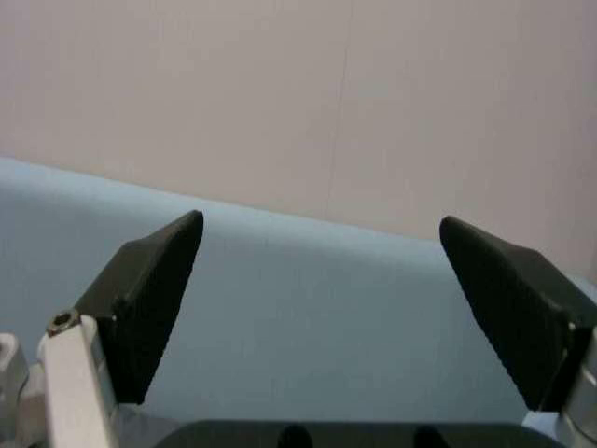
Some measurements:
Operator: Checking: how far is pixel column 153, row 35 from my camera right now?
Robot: Roughly 68.6 centimeters.
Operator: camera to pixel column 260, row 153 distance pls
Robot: It's roughly 73.0 centimeters from the lens.
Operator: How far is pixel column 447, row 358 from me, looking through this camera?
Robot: It's 66.6 centimeters away.
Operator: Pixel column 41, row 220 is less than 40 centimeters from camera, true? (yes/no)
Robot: No
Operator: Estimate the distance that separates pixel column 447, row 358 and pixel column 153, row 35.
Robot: My estimate is 85.7 centimeters.
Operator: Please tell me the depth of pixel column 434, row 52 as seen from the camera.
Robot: About 69.9 centimeters from the camera.
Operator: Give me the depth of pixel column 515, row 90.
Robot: Its depth is about 70.5 centimeters.
